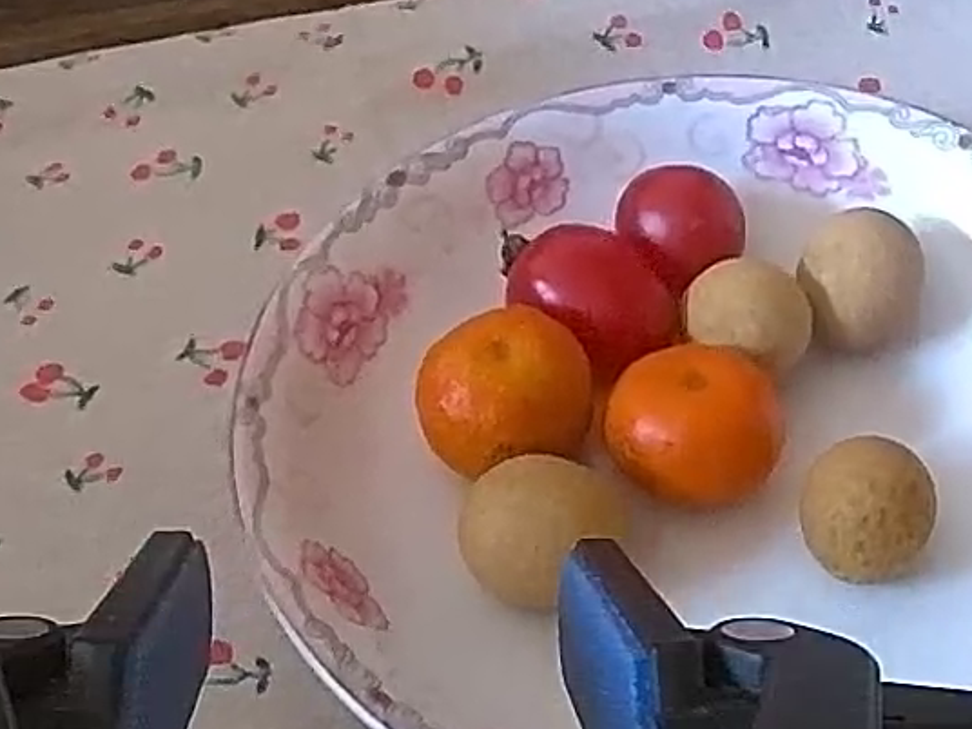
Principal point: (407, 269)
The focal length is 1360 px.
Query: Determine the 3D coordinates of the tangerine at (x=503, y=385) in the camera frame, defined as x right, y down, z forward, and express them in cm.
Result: (2.1, 2.4, 24.9)
